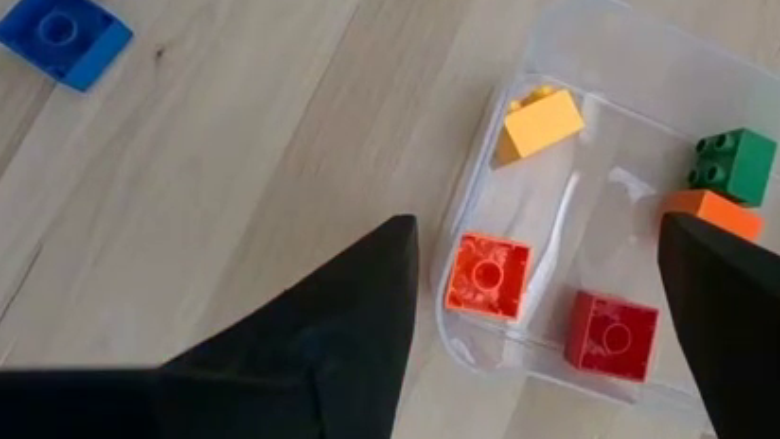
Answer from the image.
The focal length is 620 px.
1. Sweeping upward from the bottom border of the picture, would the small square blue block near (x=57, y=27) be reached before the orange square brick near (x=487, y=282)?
no
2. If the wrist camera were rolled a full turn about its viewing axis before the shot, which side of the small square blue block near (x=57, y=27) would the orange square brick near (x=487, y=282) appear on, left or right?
right
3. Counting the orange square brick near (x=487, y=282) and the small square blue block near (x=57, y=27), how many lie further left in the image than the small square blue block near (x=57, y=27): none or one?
none
